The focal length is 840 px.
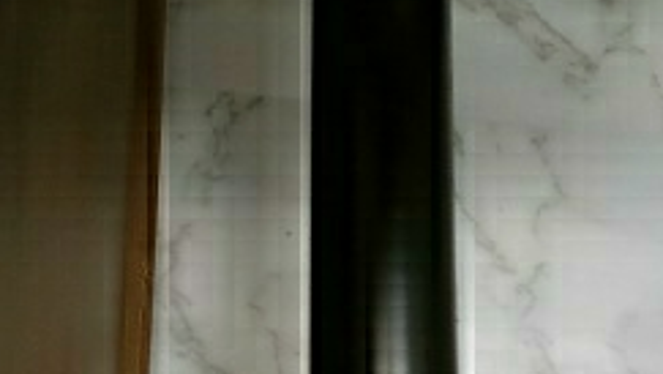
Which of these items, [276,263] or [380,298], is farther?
[276,263]

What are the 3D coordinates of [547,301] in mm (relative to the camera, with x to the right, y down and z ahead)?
(52, 28, 203)

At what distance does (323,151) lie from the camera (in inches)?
4.75

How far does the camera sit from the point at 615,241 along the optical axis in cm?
20.5

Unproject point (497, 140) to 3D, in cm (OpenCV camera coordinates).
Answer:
(4.1, -1.2, 20.8)

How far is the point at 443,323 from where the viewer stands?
11.8 centimetres

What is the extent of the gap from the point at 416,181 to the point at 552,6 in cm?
11.4

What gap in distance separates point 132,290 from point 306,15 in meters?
0.081

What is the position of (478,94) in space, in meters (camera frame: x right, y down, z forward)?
(0.037, -0.023, 0.209)

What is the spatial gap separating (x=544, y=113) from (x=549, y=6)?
0.092ft

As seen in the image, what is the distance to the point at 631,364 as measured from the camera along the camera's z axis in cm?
20.2

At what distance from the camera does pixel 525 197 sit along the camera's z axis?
20.6 centimetres

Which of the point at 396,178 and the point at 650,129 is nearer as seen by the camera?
the point at 396,178

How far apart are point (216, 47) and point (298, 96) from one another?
24 mm

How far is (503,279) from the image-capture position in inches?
8.02

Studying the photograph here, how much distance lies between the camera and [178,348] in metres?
0.200

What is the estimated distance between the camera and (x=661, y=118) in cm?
20.9

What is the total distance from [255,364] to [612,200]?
0.095 metres

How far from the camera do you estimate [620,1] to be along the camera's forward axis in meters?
0.213

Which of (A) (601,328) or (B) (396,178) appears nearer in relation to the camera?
(B) (396,178)
